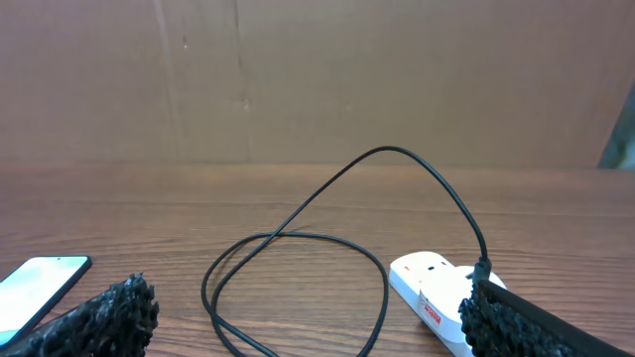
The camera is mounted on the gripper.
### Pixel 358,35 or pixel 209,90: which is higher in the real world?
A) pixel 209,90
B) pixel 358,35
B

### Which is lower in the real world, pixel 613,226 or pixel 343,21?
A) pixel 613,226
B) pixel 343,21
A

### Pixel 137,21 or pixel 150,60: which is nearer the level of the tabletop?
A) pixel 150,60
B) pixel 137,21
A

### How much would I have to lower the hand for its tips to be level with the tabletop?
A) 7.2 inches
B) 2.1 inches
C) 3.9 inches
A

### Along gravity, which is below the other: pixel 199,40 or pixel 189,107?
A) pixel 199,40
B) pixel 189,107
B

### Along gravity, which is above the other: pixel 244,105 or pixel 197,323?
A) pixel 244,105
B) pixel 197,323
A

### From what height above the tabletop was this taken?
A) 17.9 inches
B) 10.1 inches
B

